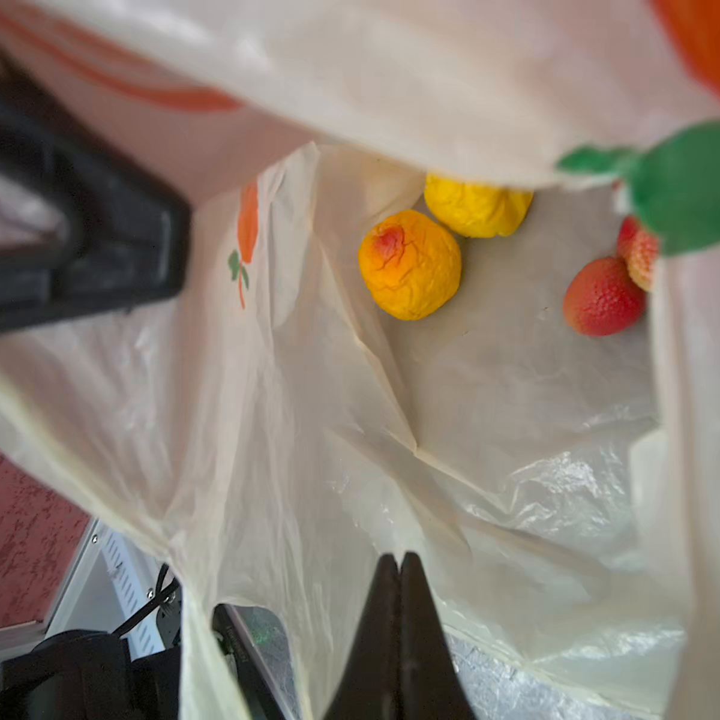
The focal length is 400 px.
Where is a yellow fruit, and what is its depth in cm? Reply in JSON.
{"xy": [409, 253], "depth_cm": 22.4}
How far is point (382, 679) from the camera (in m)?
0.063
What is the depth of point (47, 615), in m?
0.537
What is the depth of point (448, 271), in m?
0.233
